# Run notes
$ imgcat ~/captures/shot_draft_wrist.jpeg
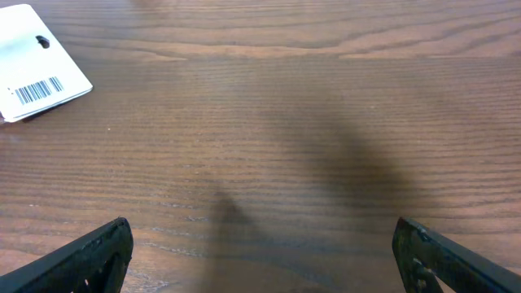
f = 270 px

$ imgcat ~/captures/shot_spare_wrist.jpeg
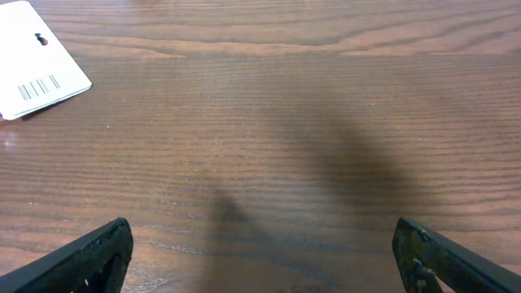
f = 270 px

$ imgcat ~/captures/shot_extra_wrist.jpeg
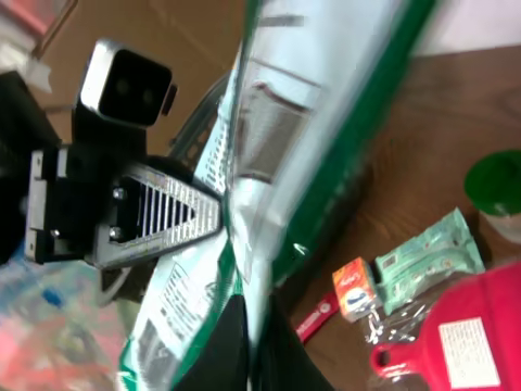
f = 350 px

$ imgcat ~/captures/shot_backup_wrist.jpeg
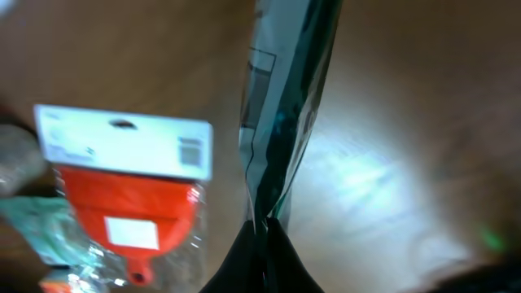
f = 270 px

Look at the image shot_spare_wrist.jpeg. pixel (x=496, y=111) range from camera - 19.3 cm.
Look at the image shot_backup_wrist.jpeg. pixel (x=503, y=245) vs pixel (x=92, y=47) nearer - Pixel (x=92, y=47).
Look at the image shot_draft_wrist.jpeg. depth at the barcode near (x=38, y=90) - 22.3 cm.
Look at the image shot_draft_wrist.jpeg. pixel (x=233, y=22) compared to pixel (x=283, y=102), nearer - Pixel (x=283, y=102).
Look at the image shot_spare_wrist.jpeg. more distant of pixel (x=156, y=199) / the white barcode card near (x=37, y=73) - The white barcode card near (x=37, y=73).
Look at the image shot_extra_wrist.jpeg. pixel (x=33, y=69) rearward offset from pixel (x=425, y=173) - 26.0 cm.
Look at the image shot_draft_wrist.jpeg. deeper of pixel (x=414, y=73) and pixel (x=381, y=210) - Pixel (x=414, y=73).
